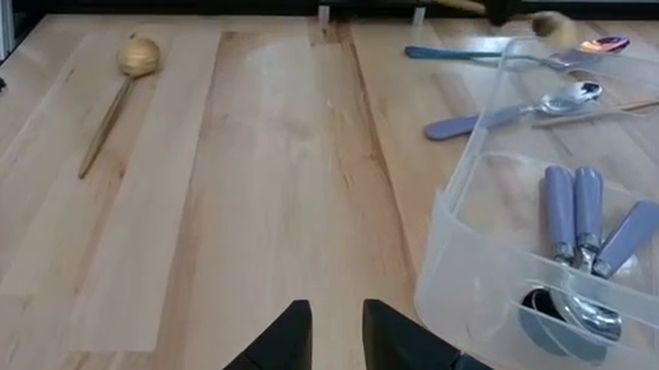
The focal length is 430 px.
If this image had been mistakenly mirrored left-to-right, on which side of the silver spoon at (562, 104) would the gold spoon at (138, 55) appear, right or left? right
A box must be placed so both the gold spoon at (138, 55) and the silver spoon at (562, 104) are to its right in the image. Which one should it sit just beside, the gold spoon at (138, 55) or the silver spoon at (562, 104)? the gold spoon
